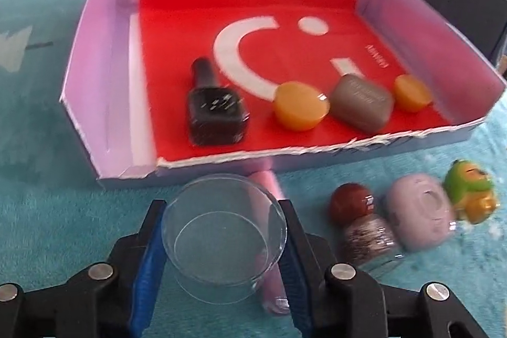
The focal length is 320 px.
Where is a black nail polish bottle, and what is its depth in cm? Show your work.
Pixel: (214, 106)
Opposite edges: (187, 101), (242, 101)
Span in pixels = 242 - 187 = 55 px
Physical span ~ 3.3 cm
Depth = focal length * physical span / span in pixels = 320 * 3.3 / 55 = 19.2 cm
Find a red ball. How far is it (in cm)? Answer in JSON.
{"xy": [351, 204], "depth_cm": 15.7}
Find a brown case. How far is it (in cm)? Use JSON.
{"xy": [361, 102], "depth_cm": 21.9}
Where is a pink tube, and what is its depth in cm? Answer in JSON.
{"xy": [272, 286], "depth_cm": 12.9}
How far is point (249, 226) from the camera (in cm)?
9.6
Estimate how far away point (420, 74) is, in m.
0.29
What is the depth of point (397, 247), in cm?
13.7
